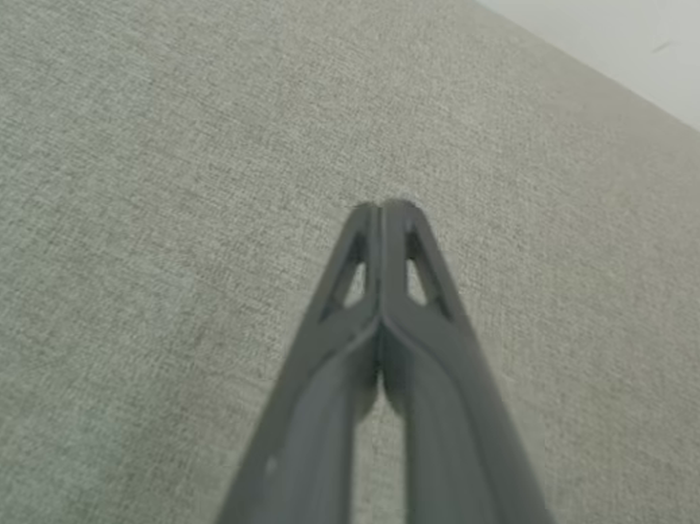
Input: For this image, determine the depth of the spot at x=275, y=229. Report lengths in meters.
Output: 0.212 m
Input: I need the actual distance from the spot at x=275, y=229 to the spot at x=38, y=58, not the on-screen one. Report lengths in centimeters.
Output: 9.7 cm
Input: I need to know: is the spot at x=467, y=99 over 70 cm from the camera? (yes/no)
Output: no
